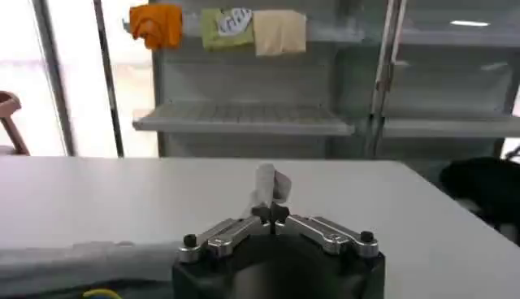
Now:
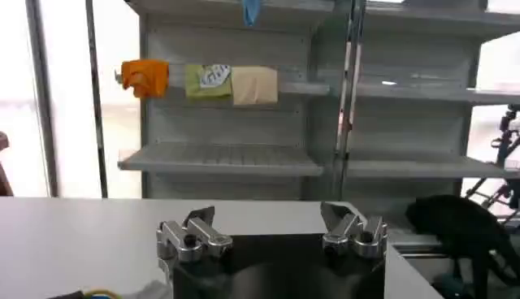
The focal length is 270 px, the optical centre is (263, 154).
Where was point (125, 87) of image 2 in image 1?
[135, 37]
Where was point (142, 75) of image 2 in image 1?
[153, 22]
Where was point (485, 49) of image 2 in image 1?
out of view
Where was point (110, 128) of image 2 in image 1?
[122, 89]
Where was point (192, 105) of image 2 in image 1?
[207, 59]
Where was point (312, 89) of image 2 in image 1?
[345, 36]
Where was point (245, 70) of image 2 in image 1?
[270, 14]
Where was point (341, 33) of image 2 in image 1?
out of view
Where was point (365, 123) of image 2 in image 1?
[402, 78]
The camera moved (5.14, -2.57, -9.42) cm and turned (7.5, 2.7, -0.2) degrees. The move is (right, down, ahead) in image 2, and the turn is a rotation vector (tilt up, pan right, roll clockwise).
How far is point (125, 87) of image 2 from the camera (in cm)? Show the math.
In image 1: (135, 37)
Lens distortion: small
With the camera's turn undone = (135, 37) rotated by (-7.5, -2.7, 0.2) degrees = (126, 74)
Shift in y = 74 − 87 = -13 px
Pixels from centre = 74 − 154 = -80 px
Depth = (focal length × move down − pixels from centre × move ahead) / shift = (270 × (-2.57) − (-80) × (-9.42)) / (-13) = (-693.9 − 753.6) / (-13) = -1447.5 / (-13) = 111.3 cm
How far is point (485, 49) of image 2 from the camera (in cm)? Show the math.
In image 1: out of view, so can't triangulate
Depth by eye ≈ 161.4 cm
